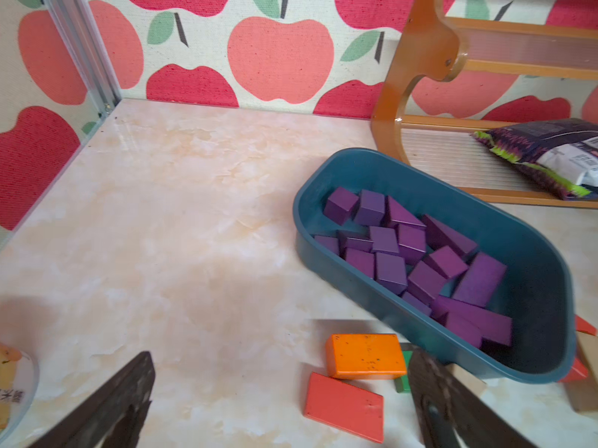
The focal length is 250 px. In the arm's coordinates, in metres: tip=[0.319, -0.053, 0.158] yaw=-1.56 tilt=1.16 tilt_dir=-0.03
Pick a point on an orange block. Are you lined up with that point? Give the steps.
Orange block: pixel (363, 357)
Where the gripper would land if it went straight down: (263, 403)
Offset right in the picture ≈ 0.080 m
Offset up in the picture ≈ 0.028 m
Picture right, in the arm's axes = (cos(yaw), sin(yaw)) = (cos(-1.56), sin(-1.56)) = (0.011, -1.000)
Picture up, in the arm's axes = (-sin(yaw), cos(yaw)) = (1.000, 0.011)
Move = offset right · picture right + offset up · picture up = 0.080 · (0.011, -1.000) + 0.028 · (1.000, 0.011) = (0.029, -0.080) m
Goal = tip + move = (0.319, -0.053) + (0.029, -0.080) = (0.348, -0.133) m
Length of the move = √(0.029² + (-0.080)²) = 0.085 m
Lined up (within 0.02 m)? 0.085 ≥ 0.02, so no
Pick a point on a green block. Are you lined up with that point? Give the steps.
Green block: pixel (400, 381)
Where the gripper would land if it went straight down: (263, 403)
Offset right in the picture ≈ 0.116 m
Offset up in the picture ≈ 0.015 m
Picture right, in the arm's axes = (cos(yaw), sin(yaw)) = (cos(-1.56), sin(-1.56)) = (0.011, -1.000)
Picture up, in the arm's axes = (-sin(yaw), cos(yaw)) = (1.000, 0.011)
Move = offset right · picture right + offset up · picture up = 0.116 · (0.011, -1.000) + 0.015 · (1.000, 0.011) = (0.016, -0.116) m
Goal = tip + move = (0.319, -0.053) + (0.016, -0.116) = (0.335, -0.169) m
Length of the move = √(0.016² + (-0.116)²) = 0.117 m
Lined up (within 0.02 m)? 0.117 ≥ 0.02, so no
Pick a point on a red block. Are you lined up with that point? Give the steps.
Red block: pixel (341, 405)
Where the gripper would land if it went straight down: (263, 403)
Offset right in the picture ≈ 0.061 m
Offset up in the picture ≈ -0.002 m
Picture right, in the arm's axes = (cos(yaw), sin(yaw)) = (cos(-1.56), sin(-1.56)) = (0.011, -1.000)
Picture up, in the arm's axes = (-sin(yaw), cos(yaw)) = (1.000, 0.011)
Move = offset right · picture right + offset up · picture up = 0.061 · (0.011, -1.000) + (-0.002) · (1.000, 0.011) = (-0.001, -0.061) m
Goal = tip + move = (0.319, -0.053) + (-0.001, -0.061) = (0.318, -0.114) m
Length of the move = √((-0.001)² + (-0.061)²) = 0.061 m
Lined up (within 0.02 m)? 0.061 ≥ 0.02, so no
